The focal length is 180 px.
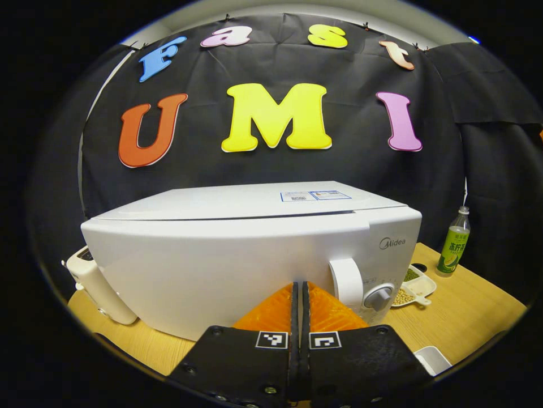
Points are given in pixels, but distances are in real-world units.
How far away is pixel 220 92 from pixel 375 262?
0.680 meters

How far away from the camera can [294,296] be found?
0.113 meters

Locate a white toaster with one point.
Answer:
(94, 283)

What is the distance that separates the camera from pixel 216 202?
0.671 ft

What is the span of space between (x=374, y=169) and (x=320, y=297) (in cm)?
60.5

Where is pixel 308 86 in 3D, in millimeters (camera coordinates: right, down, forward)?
(109, -484, 516)

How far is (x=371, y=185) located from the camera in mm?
575

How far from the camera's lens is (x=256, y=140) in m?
0.542

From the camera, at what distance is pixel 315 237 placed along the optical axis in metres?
0.125

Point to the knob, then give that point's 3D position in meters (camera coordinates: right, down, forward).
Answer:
[379,297], at (0.103, 0.109, 0.134)

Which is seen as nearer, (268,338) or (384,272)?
(268,338)

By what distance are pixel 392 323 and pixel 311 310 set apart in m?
0.260

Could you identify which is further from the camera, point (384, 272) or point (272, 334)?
point (384, 272)

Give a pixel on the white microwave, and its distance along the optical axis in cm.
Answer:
(250,255), 12.9 cm

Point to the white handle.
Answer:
[345, 283]

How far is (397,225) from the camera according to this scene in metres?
0.125

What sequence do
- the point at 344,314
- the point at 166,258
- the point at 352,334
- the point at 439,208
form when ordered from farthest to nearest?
1. the point at 439,208
2. the point at 166,258
3. the point at 344,314
4. the point at 352,334

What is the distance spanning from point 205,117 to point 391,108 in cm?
69.5

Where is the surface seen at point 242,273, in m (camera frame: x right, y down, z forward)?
(-0.025, 0.062, 0.134)

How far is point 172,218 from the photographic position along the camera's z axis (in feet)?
0.493

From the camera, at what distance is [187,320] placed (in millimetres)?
158
